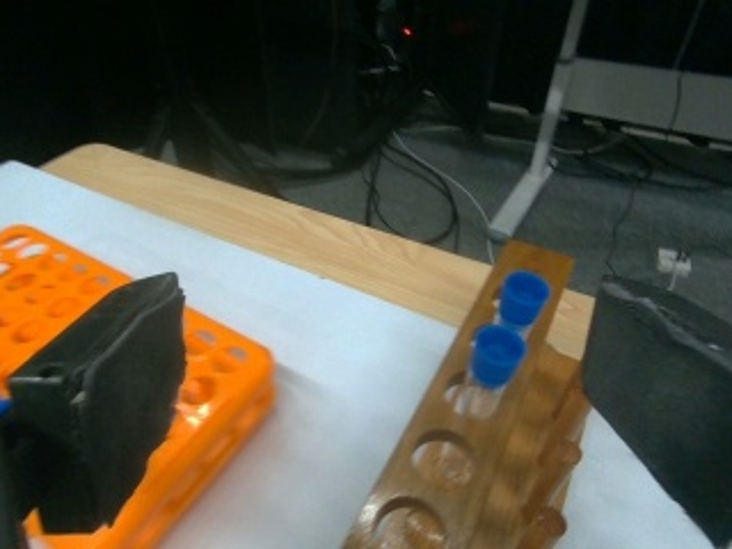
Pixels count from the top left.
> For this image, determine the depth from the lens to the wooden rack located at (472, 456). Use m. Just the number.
0.18
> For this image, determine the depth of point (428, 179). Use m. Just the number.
1.70
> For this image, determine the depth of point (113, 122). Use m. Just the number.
1.38
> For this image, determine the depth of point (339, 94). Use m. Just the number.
1.51
